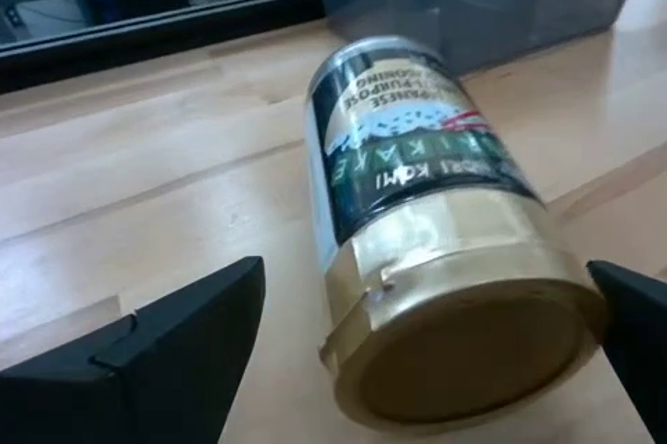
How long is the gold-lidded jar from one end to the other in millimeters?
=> Somewhere around 105 mm.
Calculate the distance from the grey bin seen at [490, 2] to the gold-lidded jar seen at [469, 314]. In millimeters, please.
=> Approximately 192 mm.
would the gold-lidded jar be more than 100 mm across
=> No
